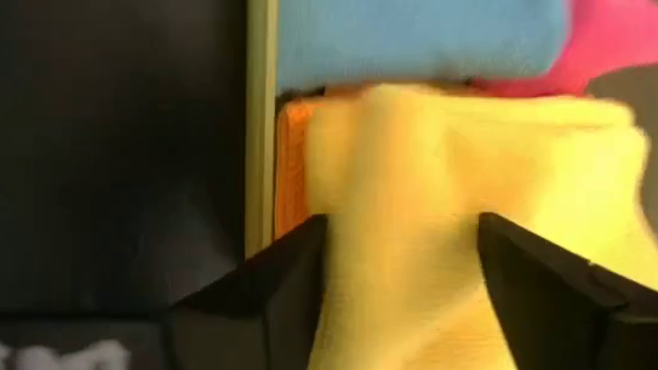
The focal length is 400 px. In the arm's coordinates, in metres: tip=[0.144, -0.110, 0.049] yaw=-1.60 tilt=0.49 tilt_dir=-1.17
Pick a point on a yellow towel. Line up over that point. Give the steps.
Yellow towel: pixel (425, 158)
Spot straight below the gripper: (403, 229)
Gap right in the image ≈ 0.004 m
Gap up in the image ≈ 0.020 m
Image right, in the arm's axes = (cos(yaw), sin(yaw)) = (cos(-1.60), sin(-1.60)) = (-0.029, -1.000)
Image up, in the arm's axes = (-sin(yaw), cos(yaw)) = (1.000, -0.029)
Move = gap right × image right + gap up × image up = 0.004 × (-0.029, -1.000) + 0.020 × (1.000, -0.029) = (0.020, -0.005) m
Target = tip + move = (0.144, -0.110) + (0.020, -0.005) = (0.164, -0.115) m
Distance to move = √(0.020² + (-0.005)²) = 0.021 m
Lined up before the move (within 0.02 m)? 0.021 ≥ 0.02, so no
